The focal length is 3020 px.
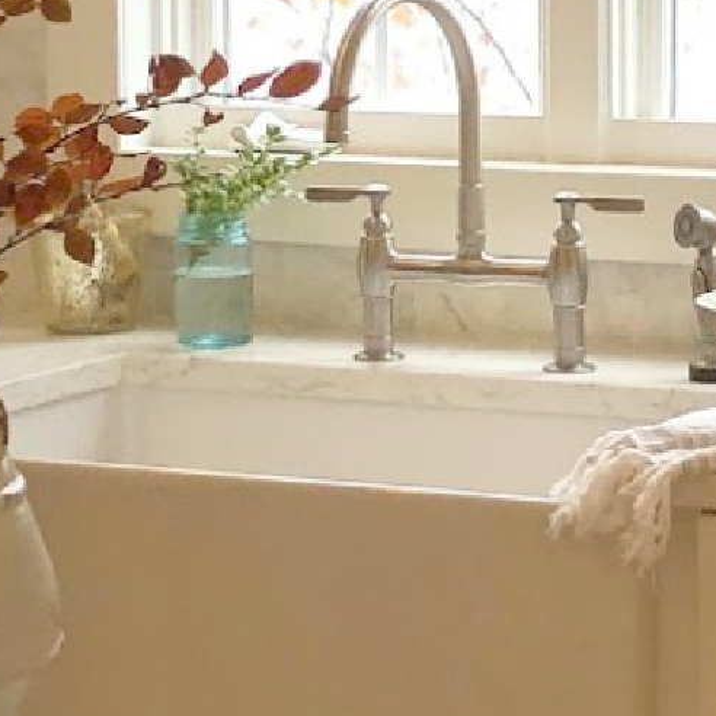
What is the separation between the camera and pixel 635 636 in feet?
9.06

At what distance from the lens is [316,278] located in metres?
3.64

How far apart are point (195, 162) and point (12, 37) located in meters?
0.39

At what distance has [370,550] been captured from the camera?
2872mm

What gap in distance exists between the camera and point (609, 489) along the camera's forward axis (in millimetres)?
2701

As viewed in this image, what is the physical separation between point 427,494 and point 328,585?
14cm

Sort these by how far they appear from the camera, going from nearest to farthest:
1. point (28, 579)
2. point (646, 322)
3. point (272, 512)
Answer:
1. point (28, 579)
2. point (272, 512)
3. point (646, 322)

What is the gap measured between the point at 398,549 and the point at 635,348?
0.69 metres

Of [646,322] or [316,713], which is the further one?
[646,322]

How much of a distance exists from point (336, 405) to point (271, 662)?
52 centimetres

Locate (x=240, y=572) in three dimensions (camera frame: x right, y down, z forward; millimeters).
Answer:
(-113, 208, 2928)

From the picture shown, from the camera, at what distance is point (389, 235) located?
3454 mm

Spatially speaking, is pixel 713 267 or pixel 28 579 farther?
pixel 713 267

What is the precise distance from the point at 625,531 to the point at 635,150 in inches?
35.3

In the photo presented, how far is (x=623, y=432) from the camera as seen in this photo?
109 inches

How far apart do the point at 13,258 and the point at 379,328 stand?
0.60m

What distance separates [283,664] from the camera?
292 centimetres

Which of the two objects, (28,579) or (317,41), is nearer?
(28,579)

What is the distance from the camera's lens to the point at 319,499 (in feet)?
9.47

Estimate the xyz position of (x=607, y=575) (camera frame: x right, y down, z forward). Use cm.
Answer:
(23, 20, 277)

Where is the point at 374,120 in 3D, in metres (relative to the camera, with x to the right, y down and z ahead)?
(0.02, -0.29, 3.65)

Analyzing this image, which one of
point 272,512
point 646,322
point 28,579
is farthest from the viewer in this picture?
point 646,322

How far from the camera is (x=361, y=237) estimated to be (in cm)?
349
